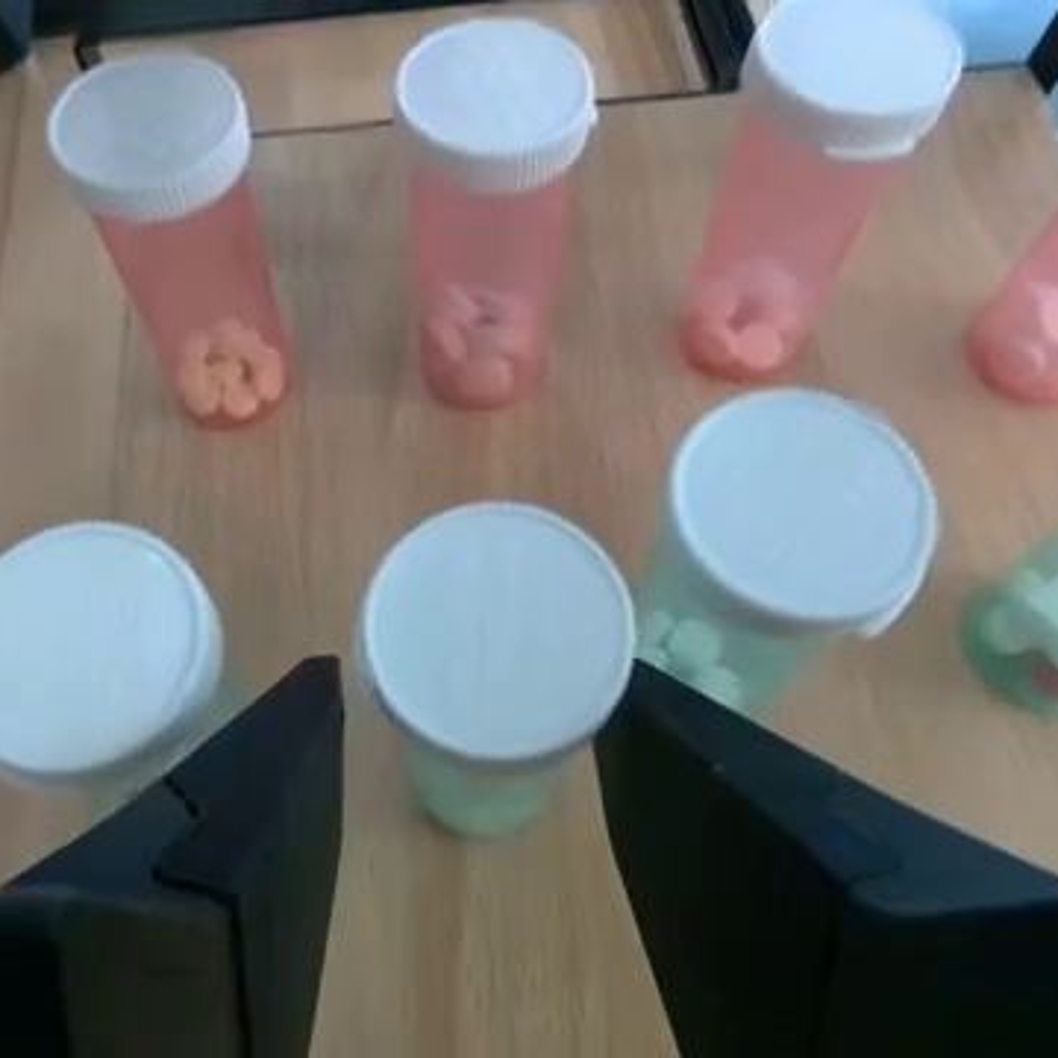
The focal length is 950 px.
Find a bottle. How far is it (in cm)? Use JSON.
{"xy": [148, 121], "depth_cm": 12.5}
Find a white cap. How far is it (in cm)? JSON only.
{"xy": [495, 86], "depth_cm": 12.4}
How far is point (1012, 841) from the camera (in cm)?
13.7
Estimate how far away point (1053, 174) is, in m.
0.19
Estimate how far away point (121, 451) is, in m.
0.17
